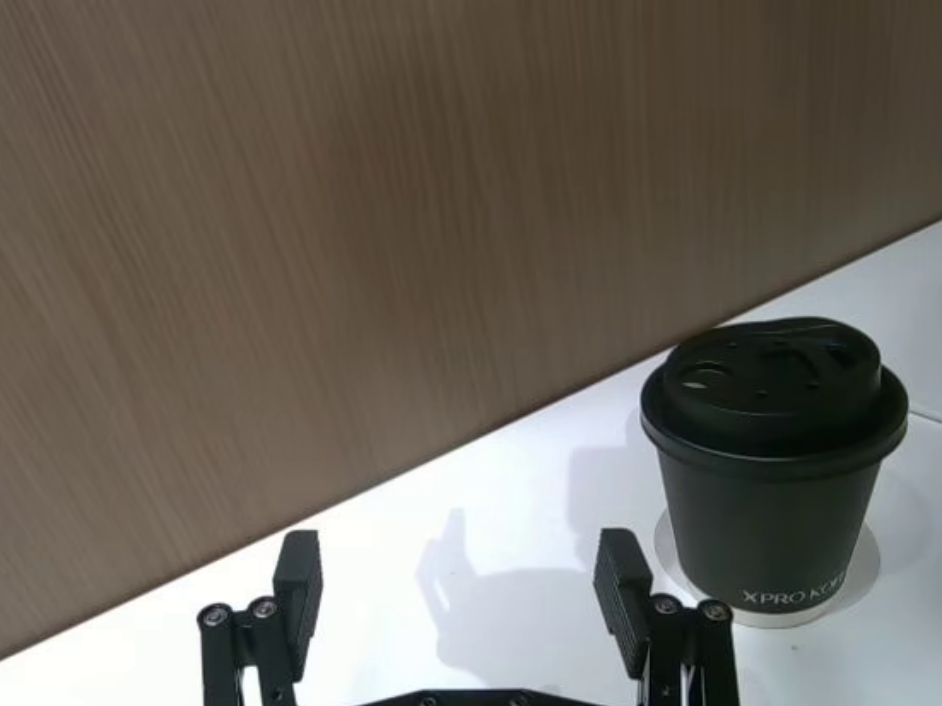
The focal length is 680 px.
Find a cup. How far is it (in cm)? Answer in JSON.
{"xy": [775, 460], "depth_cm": 21.1}
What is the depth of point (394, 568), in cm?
35.0
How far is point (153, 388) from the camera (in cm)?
33.5
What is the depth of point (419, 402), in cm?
41.1
